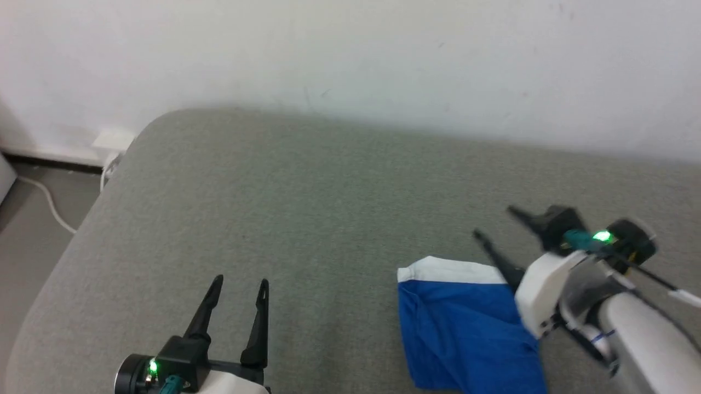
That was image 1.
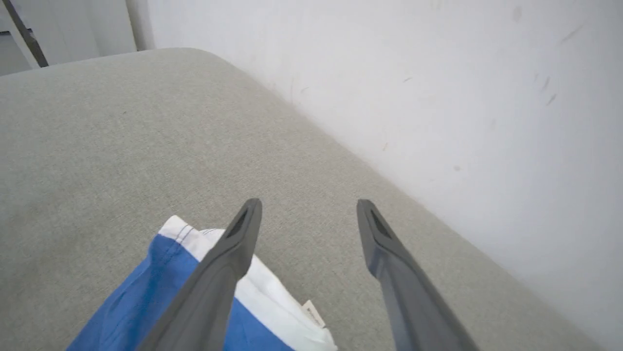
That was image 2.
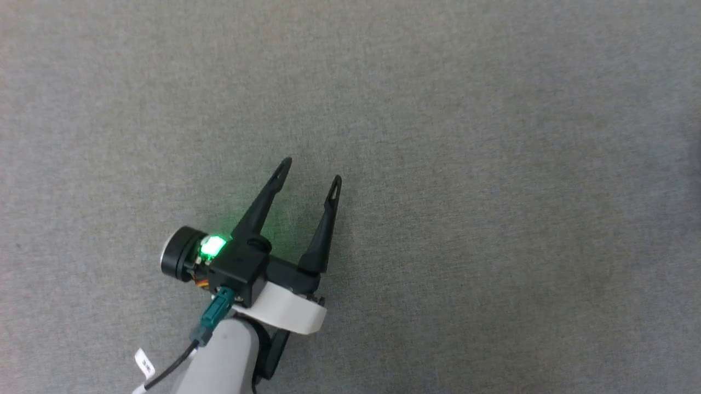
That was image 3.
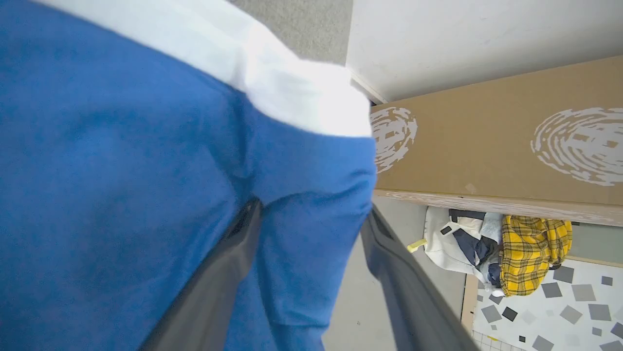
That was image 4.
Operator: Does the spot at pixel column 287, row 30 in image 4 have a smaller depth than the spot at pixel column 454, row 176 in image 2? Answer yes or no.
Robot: yes
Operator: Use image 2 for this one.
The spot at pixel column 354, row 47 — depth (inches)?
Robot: 17.0
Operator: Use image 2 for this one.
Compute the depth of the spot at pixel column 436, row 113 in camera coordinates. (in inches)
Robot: 15.9
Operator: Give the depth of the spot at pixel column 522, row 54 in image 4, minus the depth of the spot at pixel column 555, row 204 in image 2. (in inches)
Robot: 2.3
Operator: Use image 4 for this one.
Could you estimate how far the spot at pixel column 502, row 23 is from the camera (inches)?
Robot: 14.7
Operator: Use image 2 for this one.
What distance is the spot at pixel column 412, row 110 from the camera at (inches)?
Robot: 16.8
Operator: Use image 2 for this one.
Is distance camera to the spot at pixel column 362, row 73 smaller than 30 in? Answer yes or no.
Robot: yes
